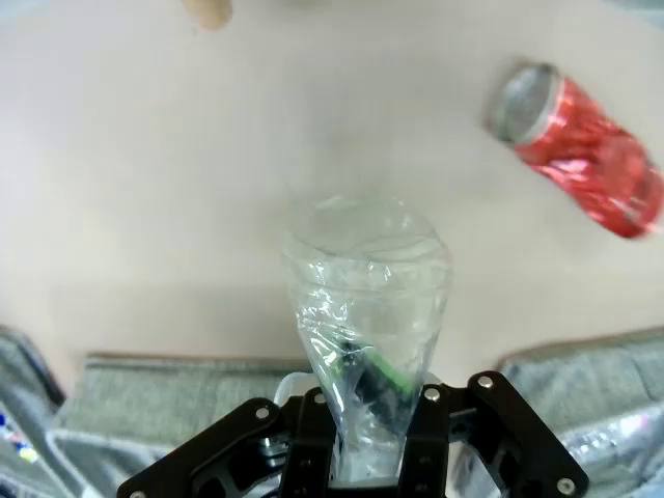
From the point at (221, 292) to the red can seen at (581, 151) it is 235 millimeters.
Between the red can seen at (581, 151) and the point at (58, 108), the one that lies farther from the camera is the point at (58, 108).
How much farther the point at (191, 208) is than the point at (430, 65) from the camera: 42 millimeters.
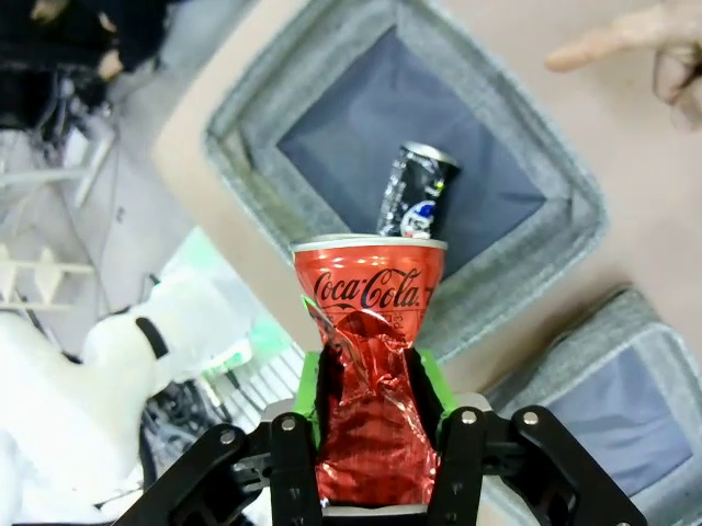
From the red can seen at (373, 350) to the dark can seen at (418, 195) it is 201 millimeters.
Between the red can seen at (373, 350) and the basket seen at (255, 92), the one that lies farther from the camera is the basket.
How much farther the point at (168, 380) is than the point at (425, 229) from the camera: 157 millimeters.
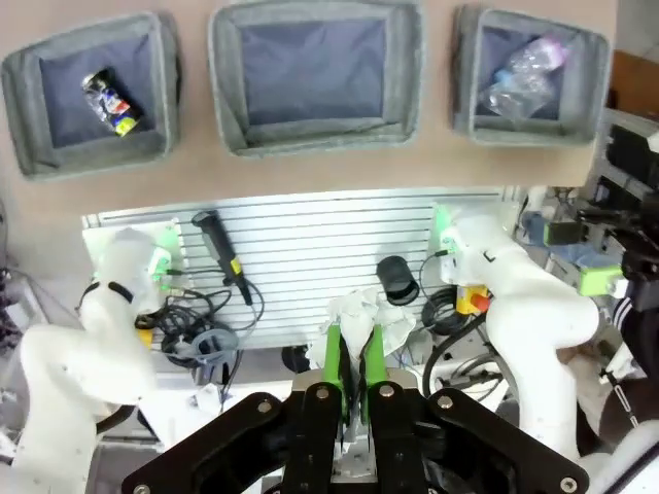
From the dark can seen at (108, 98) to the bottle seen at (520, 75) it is 644 millimeters.
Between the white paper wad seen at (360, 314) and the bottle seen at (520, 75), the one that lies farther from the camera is the bottle.
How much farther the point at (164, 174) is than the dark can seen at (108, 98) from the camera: 128 millimeters.
